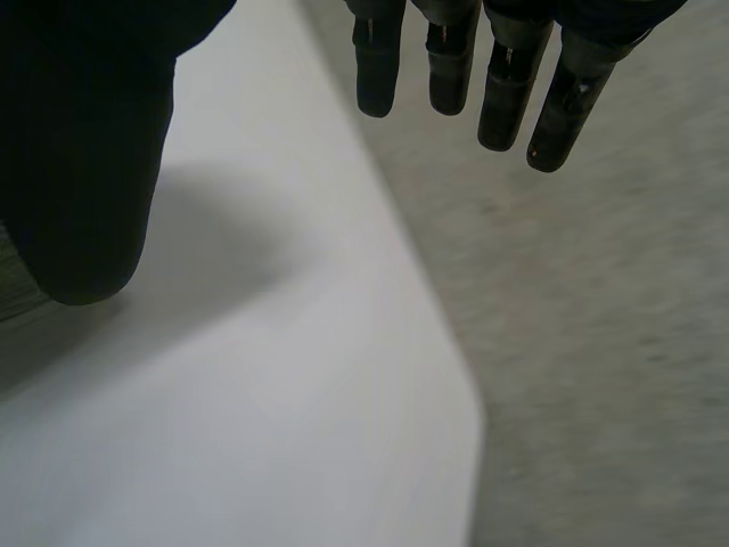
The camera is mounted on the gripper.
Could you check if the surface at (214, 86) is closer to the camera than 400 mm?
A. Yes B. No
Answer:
A
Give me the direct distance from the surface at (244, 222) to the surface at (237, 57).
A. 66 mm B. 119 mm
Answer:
B
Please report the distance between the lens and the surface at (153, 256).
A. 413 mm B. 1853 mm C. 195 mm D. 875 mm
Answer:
C
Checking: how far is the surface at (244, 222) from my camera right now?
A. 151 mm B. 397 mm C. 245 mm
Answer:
C
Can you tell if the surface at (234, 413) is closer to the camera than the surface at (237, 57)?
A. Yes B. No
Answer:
A
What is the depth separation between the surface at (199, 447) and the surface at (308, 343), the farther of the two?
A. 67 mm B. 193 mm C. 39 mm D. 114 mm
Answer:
A
